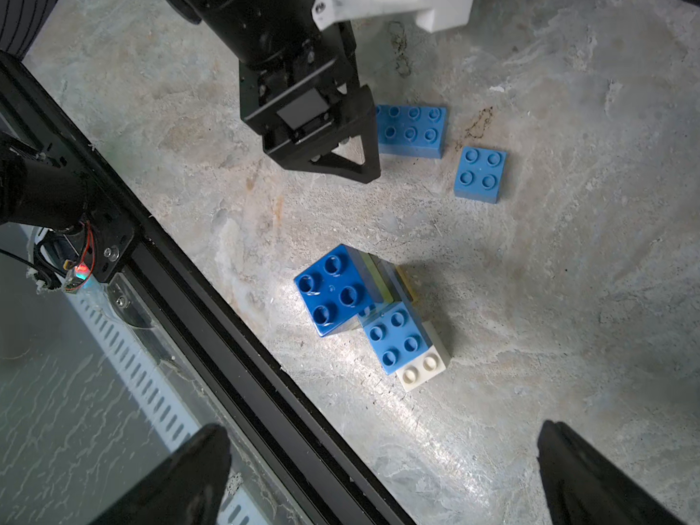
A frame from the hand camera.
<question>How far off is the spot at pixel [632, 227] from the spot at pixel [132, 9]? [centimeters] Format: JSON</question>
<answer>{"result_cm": 55.6}</answer>
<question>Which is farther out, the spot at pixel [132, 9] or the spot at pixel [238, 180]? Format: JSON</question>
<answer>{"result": "spot at pixel [132, 9]"}</answer>
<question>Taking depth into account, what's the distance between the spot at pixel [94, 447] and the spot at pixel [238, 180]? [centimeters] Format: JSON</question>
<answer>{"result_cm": 29.5}</answer>
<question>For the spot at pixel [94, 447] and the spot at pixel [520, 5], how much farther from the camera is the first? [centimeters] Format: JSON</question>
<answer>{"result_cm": 12.1}</answer>
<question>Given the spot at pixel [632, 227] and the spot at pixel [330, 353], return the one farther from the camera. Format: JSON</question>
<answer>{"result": "spot at pixel [330, 353]"}</answer>
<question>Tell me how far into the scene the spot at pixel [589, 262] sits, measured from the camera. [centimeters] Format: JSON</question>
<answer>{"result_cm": 21.4}</answer>
